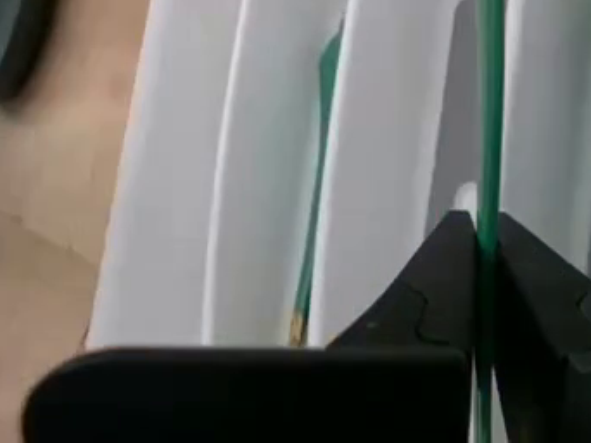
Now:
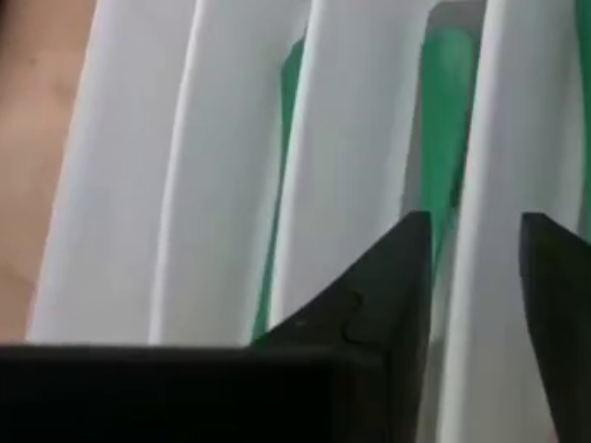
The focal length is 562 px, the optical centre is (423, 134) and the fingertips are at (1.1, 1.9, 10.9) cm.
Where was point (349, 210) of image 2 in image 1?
[384, 208]
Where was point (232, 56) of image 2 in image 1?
[274, 52]
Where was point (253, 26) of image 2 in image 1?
[292, 24]
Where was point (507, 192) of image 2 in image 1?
[526, 183]
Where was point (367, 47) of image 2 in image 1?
[398, 43]
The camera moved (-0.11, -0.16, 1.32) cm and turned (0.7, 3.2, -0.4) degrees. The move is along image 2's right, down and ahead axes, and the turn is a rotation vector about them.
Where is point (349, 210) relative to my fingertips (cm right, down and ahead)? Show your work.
Same point in image 1: (384, 208)
Lens distortion: too large to triangulate
Depth ≈ 17.8 cm
Right of the camera = (x - centre x) · depth / focal length = (349 - 423) · 17.8 / 562 = -2.3 cm
Down from the camera = (y - centre y) · depth / focal length = (210 - 134) · 17.8 / 562 = 2.4 cm
Offset = (right, down, depth) - fingertips = (-2.3, 2.4, 17.8) - (1.1, 1.9, 10.9) = (-3.4, 0.5, 6.9) cm
Between the fingers? no
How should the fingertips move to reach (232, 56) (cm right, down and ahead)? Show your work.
Same point in image 1: (274, 52)
Lens distortion: small
With the camera's turn undone = (274, 52) rotated by (-0.7, -3.2, 0.4) degrees = (241, 57)
Parallax in x = 241 - 232 = 9 px, too small to triangulate
Depth ≈ 21.2 cm
Right of the camera = (x - centre x) · depth / focal length = (232 - 423) · 21.2 / 562 = -7.2 cm
Down from the camera = (y - centre y) · depth / focal length = (56 - 134) · 21.2 / 562 = -2.9 cm
Offset = (right, down, depth) - fingertips = (-7.2, -2.9, 21.2) - (1.1, 1.9, 10.9) = (-8.3, -4.8, 10.3) cm
Between the fingers? no
